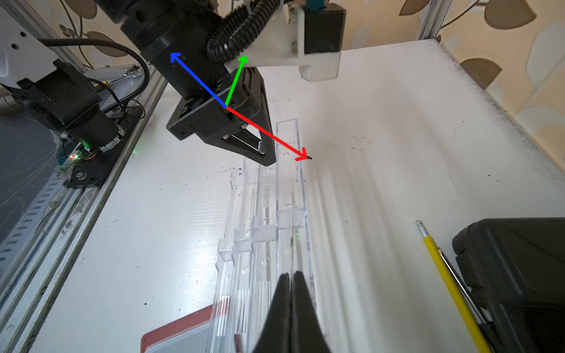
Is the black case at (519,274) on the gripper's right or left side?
Right

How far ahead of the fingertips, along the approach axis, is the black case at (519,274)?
5.4 centimeters

